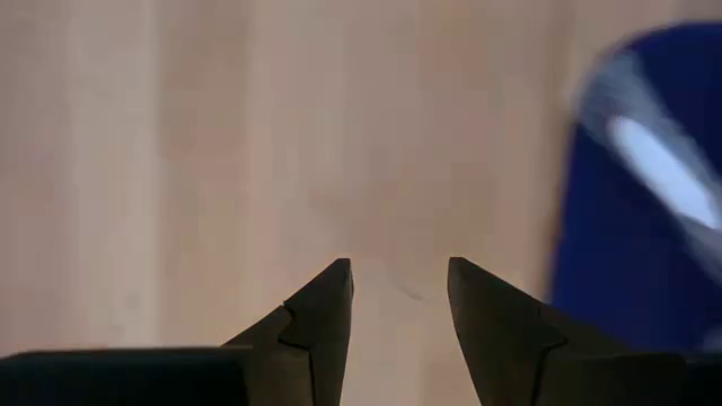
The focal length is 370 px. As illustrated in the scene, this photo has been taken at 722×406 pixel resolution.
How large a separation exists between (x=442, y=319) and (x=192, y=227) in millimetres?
133

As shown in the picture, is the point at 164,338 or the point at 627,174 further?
the point at 164,338

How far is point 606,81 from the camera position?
0.16 m

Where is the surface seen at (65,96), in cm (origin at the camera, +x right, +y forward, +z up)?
(-15.1, 18.3, 5.6)

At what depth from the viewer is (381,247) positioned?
0.18m

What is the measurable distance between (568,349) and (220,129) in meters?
0.17

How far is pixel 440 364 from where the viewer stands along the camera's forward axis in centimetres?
18.0

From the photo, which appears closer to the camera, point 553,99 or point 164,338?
point 553,99

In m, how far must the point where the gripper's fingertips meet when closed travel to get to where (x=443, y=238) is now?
0.07

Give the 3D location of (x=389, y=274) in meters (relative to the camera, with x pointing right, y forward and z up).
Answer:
(0.012, 0.178, -0.033)

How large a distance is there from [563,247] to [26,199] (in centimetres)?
27.3

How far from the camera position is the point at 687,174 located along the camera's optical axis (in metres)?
0.15

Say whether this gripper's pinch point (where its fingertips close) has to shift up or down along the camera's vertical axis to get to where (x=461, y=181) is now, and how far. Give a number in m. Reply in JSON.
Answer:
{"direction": "up", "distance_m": 0.031}

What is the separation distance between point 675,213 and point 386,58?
0.14m

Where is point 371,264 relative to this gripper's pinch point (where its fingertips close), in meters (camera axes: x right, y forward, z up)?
(-0.006, 0.068, -0.009)

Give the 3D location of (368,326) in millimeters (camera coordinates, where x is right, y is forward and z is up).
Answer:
(2, 182, -60)

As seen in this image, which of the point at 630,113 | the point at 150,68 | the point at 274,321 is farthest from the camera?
the point at 150,68

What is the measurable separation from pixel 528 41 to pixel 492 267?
103mm

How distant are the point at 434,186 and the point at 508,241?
0.04m

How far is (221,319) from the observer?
189mm

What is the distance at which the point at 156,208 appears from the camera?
0.608 ft

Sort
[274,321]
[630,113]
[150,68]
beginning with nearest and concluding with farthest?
1. [274,321]
2. [630,113]
3. [150,68]

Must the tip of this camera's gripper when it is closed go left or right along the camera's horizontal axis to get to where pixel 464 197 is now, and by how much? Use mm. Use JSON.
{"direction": "right", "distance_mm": 36}

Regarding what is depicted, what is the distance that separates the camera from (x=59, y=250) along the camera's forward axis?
0.635ft

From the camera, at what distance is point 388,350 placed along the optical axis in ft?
0.60

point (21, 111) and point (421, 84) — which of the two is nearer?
point (421, 84)

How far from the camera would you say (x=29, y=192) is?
0.19 m
